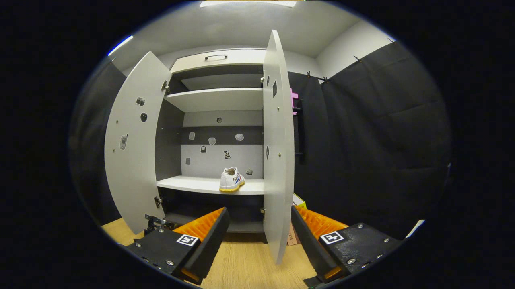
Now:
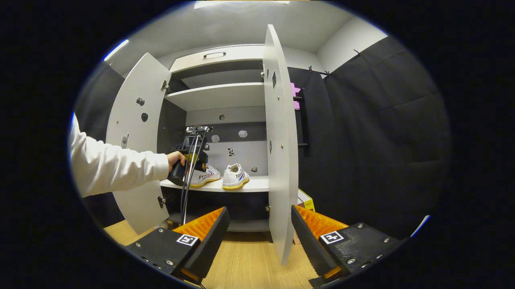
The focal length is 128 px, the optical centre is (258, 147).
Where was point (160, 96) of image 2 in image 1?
[160, 97]
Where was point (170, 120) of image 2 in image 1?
[168, 121]
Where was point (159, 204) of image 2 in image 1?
[155, 204]
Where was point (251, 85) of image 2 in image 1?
[250, 90]
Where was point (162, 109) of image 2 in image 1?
[161, 110]
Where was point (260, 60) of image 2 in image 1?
[261, 65]
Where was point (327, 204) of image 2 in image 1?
[321, 207]
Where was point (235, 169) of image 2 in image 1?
[232, 172]
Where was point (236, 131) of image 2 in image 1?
[233, 134]
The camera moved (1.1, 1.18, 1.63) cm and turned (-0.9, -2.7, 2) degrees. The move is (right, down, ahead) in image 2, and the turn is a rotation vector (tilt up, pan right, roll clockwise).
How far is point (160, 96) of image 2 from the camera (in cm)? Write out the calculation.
Match in image 1: (160, 97)
Lens distortion: too large to triangulate
Depth ≈ 42.1 cm
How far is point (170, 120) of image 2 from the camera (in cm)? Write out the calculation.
Match in image 1: (168, 121)
Lens distortion: too large to triangulate
Depth ≈ 55.1 cm
